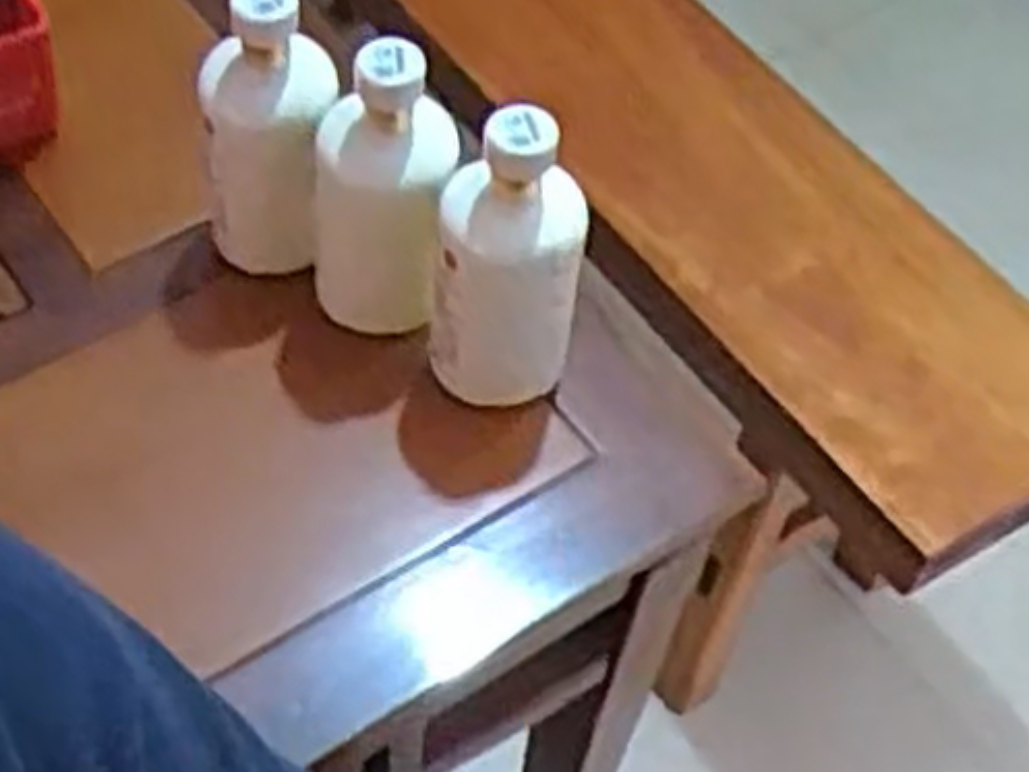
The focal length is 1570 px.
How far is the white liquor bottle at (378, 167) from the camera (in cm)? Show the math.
Endpoints: (392, 36), (381, 335)
Physical size ≈ 17.3 cm
Apparent size = sqrt((392 - 381)^2 + (335 - 36)^2) = 299 px
Distance from the camera = focal length * physical size / apparent size = 1570 * 17.3 / 299 = 90.8 cm
